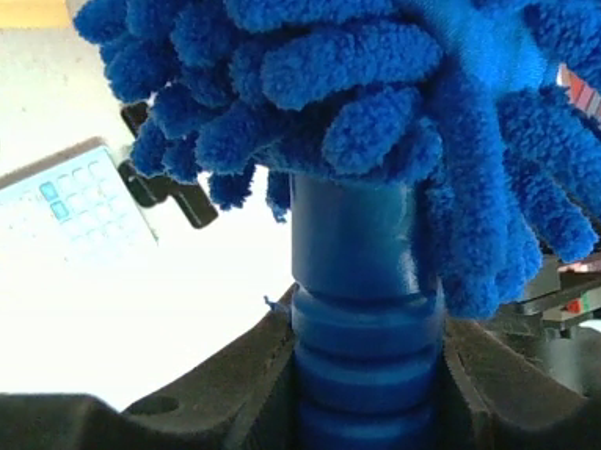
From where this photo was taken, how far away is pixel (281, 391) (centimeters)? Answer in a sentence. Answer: From the lens, pixel (281, 391) is about 9 centimeters away.
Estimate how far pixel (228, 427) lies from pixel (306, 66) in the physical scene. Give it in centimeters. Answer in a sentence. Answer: A straight line from pixel (306, 66) to pixel (228, 427) would be 4 centimeters long.
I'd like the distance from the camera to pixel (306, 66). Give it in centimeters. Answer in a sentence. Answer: Pixel (306, 66) lies at roughly 7 centimeters from the camera.
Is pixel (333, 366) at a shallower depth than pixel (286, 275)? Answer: Yes.
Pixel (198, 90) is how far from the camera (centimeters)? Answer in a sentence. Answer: Pixel (198, 90) has a depth from the camera of 9 centimeters.
